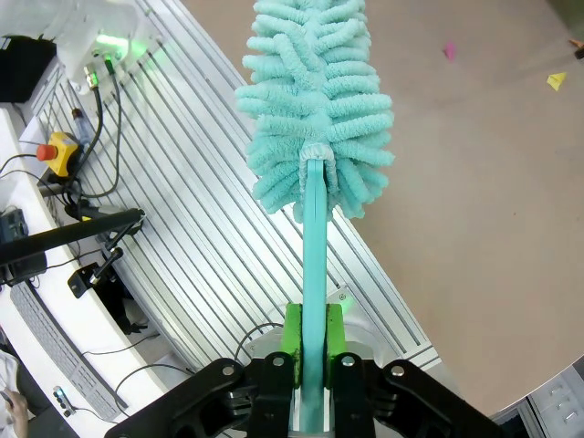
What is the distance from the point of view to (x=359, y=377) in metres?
0.096

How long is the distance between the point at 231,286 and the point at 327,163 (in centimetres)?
50.6

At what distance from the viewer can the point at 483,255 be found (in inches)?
14.07

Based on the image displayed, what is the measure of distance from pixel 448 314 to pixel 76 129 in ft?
2.621

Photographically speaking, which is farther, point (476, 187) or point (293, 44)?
point (476, 187)

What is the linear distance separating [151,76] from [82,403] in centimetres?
83.5

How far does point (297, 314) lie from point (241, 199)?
0.452 m

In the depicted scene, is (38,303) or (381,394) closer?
(381,394)

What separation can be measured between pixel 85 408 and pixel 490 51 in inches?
44.43

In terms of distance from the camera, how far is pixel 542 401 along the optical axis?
1.060m

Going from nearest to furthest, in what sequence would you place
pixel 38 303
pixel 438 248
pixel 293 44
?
pixel 293 44 < pixel 438 248 < pixel 38 303

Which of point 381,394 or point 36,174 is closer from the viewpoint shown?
point 381,394

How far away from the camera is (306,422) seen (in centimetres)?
11.3

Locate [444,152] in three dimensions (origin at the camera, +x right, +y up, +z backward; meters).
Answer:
(0.177, 0.085, -0.346)

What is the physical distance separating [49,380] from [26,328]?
6.66 inches

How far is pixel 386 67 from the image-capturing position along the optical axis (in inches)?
13.43

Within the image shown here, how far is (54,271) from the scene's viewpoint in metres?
0.593

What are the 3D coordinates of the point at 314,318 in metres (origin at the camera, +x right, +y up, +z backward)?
(0.008, -0.034, -0.118)

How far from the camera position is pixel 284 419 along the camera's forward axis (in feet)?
0.264

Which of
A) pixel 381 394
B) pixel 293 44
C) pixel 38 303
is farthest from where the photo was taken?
pixel 38 303

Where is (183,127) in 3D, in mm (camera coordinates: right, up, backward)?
(-197, 182, -561)

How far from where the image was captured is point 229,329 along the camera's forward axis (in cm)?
62.3

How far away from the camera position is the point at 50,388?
0.708 meters
